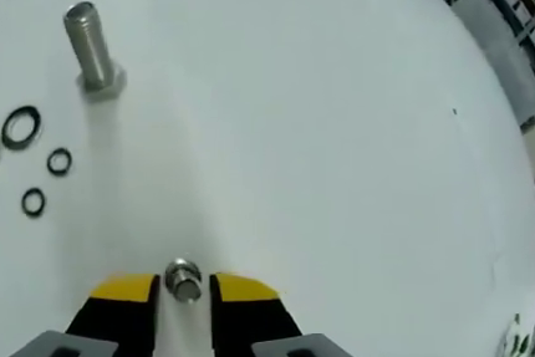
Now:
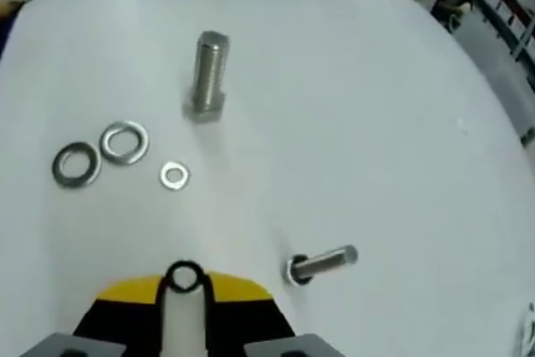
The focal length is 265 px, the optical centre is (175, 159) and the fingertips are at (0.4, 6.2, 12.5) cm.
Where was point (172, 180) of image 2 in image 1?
[59, 166]
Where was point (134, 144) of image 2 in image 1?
[31, 128]
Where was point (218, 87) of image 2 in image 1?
[107, 62]
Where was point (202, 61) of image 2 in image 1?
[74, 35]
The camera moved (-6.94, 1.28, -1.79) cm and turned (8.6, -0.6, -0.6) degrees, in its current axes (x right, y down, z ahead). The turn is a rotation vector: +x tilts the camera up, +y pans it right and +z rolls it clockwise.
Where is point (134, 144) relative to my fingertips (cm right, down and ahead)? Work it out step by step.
Same point in image 1: (31, 128)
Lens distortion: too large to triangulate
Estimated depth ≈ 18.6 cm
Right of the camera = (x − centre x) × depth / focal length = (134 − 175) × 18.6 / 265 = -2.9 cm
Down from the camera = (y − centre y) × depth / focal length = (144 − 159) × 18.6 / 265 = -1.1 cm
From the fingertips = (right, down, depth) − fingertips = (-2.9, -1.1, 18.6) − (0.4, 6.2, 12.5) = (-3.3, -7.3, 6.1) cm
If I closed now, would that point be between the fingertips? no
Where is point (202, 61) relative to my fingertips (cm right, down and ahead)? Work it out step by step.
Same point in image 1: (74, 35)
Lens distortion: too large to triangulate
Estimated depth ≈ 15.4 cm
Right of the camera ≈ 1.7 cm
Down from the camera ≈ -6.0 cm
From the fingertips = (right, down, depth) − fingertips = (1.7, -6.0, 15.4) − (0.4, 6.2, 12.5) = (1.3, -12.2, 2.9) cm
If I closed now, would that point be between the fingertips? no
